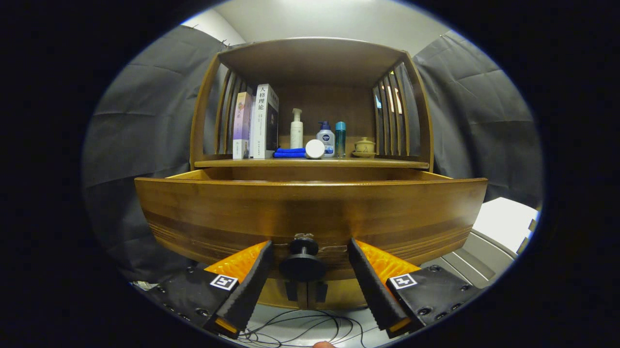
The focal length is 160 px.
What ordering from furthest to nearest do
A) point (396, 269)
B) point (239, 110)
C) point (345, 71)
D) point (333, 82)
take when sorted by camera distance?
point (333, 82) → point (345, 71) → point (239, 110) → point (396, 269)

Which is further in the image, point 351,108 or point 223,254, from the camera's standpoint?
point 351,108

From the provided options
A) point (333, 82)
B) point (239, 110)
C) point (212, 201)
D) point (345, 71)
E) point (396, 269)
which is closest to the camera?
point (396, 269)

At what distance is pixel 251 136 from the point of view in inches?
16.43

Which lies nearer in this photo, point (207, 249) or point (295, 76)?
point (207, 249)

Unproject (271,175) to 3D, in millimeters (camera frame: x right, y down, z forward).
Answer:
(-99, -15, 369)

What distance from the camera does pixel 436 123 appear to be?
87.8cm

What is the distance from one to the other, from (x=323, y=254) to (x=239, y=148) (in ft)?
1.28

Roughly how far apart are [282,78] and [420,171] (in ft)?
1.99

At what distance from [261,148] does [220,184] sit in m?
0.31

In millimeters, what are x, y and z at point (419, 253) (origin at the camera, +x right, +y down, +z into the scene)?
(139, 110, 152)

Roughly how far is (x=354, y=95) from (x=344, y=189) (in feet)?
2.12

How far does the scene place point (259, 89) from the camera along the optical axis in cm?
38.2

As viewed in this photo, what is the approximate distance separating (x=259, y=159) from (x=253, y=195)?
0.24m

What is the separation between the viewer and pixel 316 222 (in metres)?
0.14

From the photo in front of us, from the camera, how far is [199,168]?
0.964ft

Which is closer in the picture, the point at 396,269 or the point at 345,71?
the point at 396,269

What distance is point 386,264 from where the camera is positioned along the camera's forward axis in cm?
9.2

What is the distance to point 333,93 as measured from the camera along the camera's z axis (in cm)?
58.5

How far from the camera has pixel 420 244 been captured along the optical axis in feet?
0.49

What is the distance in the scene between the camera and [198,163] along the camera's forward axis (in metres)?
0.29

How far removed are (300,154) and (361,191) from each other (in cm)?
34.9

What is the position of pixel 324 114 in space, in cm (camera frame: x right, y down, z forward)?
(4.6, -31.2, 60.3)
